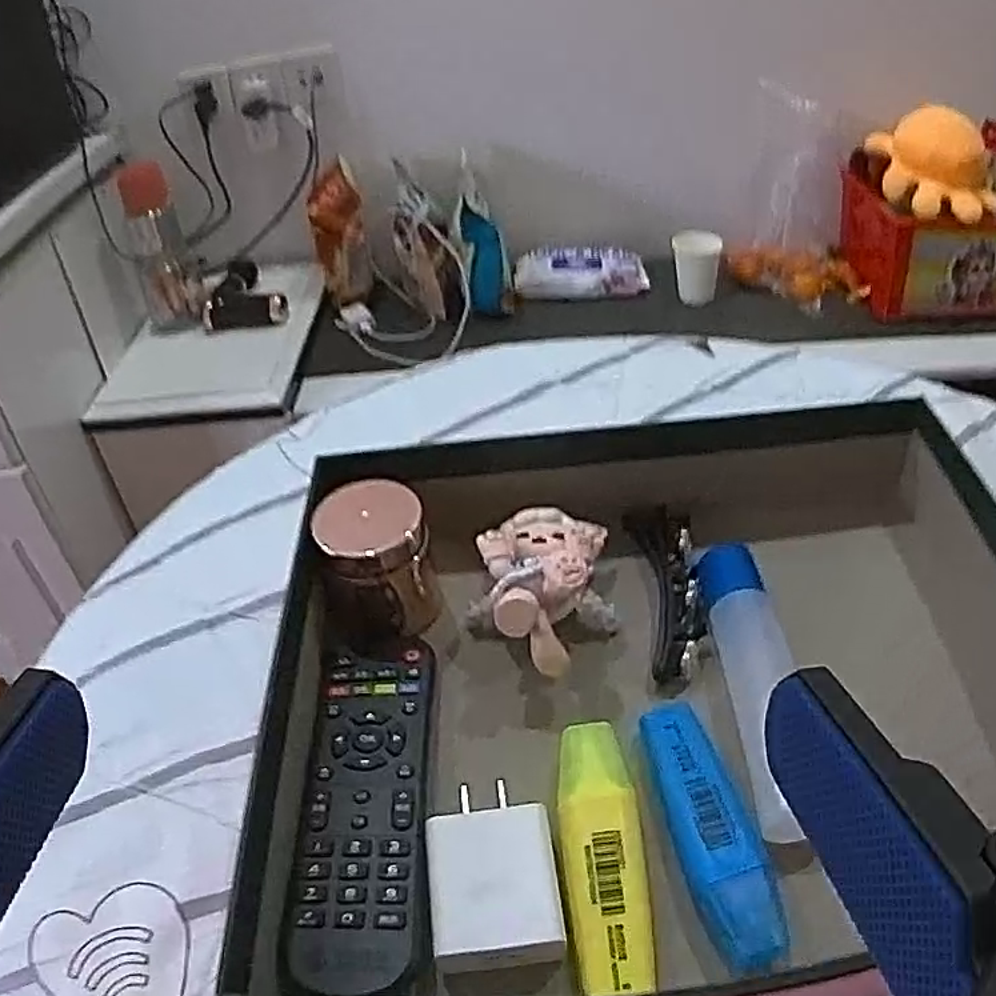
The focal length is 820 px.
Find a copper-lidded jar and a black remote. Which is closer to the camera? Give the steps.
Copper-lidded jar: pixel (368, 526), depth ≈ 31.8 cm
Black remote: pixel (354, 916), depth ≈ 22.2 cm
Depths: 22.2 < 31.8
Closer: black remote
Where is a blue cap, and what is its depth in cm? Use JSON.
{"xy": [723, 568], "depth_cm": 30.8}
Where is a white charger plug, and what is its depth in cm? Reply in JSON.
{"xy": [487, 863], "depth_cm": 22.8}
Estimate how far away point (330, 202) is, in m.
1.145
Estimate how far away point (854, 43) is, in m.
1.002
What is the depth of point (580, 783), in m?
0.251
